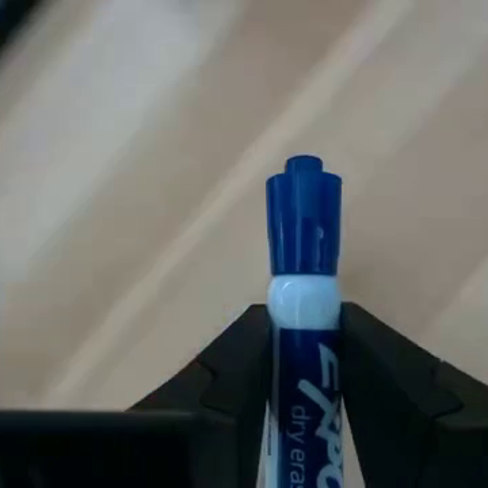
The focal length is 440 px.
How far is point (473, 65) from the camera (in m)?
0.17
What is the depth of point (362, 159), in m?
0.17
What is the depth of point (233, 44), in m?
0.20
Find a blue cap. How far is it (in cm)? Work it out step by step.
Location: (302, 190)
Edge pixels: (303, 155), (303, 273)
Apparent size = 273 − 155 = 118 px
Physical size ≈ 2.7 cm
Distance = focal length × physical size ÷ apparent size = 440 × 2.7 ÷ 118 = 10.1 cm
